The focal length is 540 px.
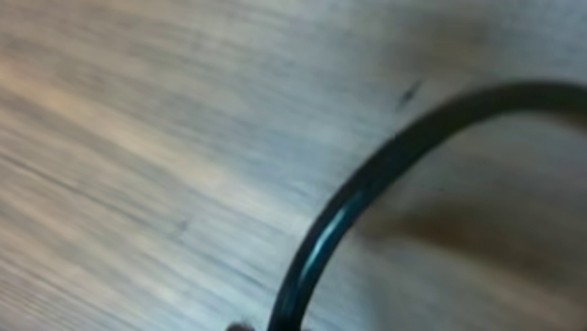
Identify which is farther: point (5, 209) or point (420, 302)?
point (5, 209)

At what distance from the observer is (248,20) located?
0.401 ft

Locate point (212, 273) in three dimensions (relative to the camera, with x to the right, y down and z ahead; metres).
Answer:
(-0.020, 0.027, 0.135)

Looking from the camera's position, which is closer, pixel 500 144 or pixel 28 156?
pixel 500 144

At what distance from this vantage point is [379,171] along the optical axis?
120 millimetres

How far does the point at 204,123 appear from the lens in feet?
0.42

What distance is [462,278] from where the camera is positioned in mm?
120

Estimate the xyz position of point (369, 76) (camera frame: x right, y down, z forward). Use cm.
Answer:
(1.7, -1.9, 11.8)

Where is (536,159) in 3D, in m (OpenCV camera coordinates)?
(0.051, -0.001, 0.112)

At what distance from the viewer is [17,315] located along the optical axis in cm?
15.3

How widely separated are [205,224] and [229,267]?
0.040 feet

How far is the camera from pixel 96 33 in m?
0.13

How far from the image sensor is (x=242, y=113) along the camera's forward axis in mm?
126

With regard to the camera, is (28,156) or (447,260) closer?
(447,260)

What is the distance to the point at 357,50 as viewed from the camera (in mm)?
117

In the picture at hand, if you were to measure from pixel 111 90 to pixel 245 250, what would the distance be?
0.171 ft

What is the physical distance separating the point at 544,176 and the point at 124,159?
0.10m

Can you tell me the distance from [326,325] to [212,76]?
0.214 feet

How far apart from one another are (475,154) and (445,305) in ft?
0.11

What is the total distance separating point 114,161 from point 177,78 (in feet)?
0.09

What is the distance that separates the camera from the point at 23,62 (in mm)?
138
